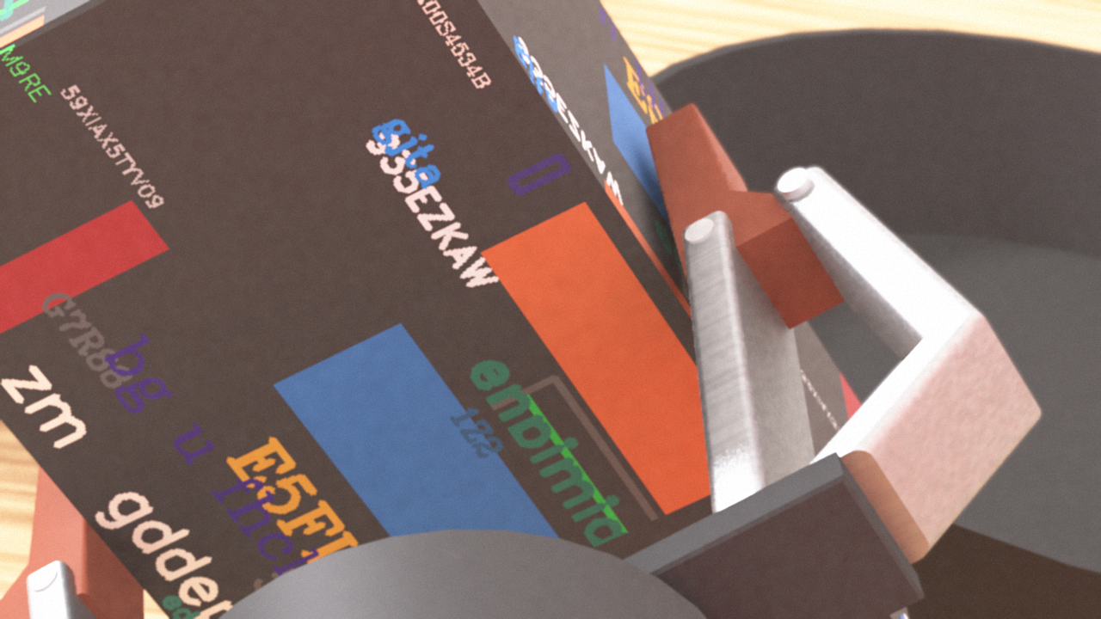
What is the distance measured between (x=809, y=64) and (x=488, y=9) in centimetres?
33.5

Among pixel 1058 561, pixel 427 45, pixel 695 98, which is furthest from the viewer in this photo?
pixel 695 98

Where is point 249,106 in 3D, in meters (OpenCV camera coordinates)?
(-0.042, -0.028, 0.479)

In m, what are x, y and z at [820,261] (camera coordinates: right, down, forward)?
(0.038, -0.007, 0.489)

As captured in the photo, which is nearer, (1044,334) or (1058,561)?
(1058,561)

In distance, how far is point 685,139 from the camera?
1.683 feet

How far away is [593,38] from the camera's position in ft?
1.733

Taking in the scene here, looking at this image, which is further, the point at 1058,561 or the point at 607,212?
the point at 1058,561

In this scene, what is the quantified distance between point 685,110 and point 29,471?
197 mm

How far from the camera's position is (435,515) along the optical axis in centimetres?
52.5

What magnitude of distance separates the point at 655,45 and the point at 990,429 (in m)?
0.450

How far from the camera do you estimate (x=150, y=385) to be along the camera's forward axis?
50.7 cm

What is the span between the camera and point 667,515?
52.7 cm

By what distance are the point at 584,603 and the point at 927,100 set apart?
41.7 centimetres

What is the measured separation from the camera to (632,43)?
89.0cm

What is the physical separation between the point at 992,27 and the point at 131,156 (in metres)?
0.499

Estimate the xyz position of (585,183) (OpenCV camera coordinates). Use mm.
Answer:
(5, -18, 490)

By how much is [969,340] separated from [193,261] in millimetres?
117

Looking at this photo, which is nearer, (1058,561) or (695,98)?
(1058,561)

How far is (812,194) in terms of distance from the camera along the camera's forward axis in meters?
0.482

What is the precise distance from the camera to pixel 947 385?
444 mm

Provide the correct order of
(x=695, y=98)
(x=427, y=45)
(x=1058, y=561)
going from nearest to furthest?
(x=427, y=45), (x=1058, y=561), (x=695, y=98)

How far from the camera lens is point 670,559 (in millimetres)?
437
